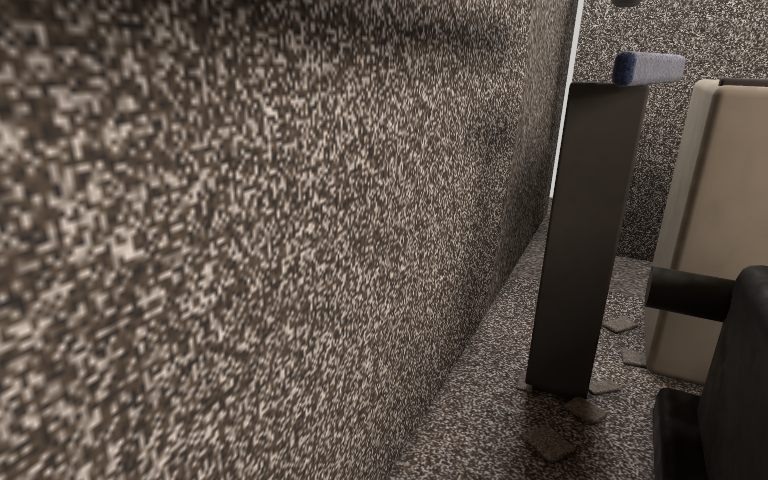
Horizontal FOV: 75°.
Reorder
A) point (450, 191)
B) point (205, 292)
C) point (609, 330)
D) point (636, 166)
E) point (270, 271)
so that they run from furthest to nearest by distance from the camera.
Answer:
point (636, 166), point (609, 330), point (450, 191), point (270, 271), point (205, 292)

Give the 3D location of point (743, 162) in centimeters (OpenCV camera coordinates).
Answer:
(106.8, -23.0, 148.9)

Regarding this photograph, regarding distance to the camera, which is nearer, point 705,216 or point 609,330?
point 705,216

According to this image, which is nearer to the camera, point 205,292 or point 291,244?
point 205,292

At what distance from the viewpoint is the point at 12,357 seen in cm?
40.3

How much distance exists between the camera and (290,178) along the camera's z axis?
70.4 centimetres

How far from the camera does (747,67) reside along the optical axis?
238.4 centimetres

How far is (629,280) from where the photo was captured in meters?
2.58

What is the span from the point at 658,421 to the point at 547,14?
1754 mm

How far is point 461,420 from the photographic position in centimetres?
155.3

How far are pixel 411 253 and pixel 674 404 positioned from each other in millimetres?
956

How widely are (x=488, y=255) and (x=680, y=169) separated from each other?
30.98 inches

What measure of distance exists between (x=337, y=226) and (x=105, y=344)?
0.43m

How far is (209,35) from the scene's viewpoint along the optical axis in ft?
1.73

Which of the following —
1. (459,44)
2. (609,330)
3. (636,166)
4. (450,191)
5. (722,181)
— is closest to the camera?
(459,44)

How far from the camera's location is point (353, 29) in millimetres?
786

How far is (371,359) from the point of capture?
1093 mm

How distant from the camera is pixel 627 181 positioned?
139.0cm

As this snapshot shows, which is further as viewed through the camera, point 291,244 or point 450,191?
point 450,191

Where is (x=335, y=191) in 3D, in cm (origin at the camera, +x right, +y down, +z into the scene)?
(-8.0, -8.0, 82.4)

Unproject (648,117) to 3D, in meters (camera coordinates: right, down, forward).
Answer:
(1.384, -0.641, 2.623)

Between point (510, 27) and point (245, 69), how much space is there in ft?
4.46

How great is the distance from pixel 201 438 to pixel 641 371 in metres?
1.69
